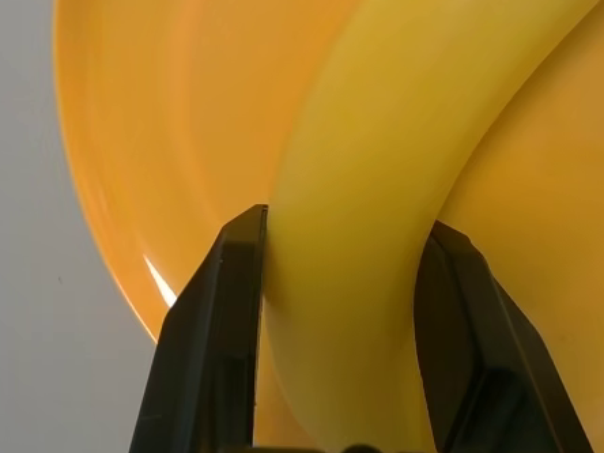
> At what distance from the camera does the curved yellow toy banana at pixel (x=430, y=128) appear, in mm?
98 millimetres
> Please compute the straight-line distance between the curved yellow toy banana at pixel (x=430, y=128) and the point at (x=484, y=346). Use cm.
3.9 centimetres
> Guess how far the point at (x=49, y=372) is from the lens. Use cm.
23.7 centimetres
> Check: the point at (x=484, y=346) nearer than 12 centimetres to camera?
yes
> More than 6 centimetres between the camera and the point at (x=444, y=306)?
yes
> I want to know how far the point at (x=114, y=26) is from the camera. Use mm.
153 millimetres
